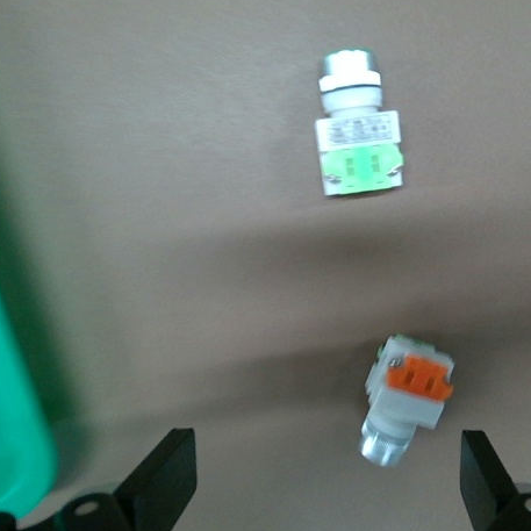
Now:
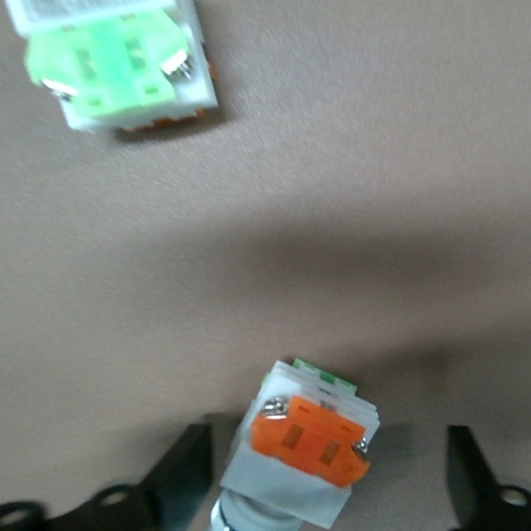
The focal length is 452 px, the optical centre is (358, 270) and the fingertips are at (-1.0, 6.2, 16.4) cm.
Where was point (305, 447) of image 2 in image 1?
[416, 382]
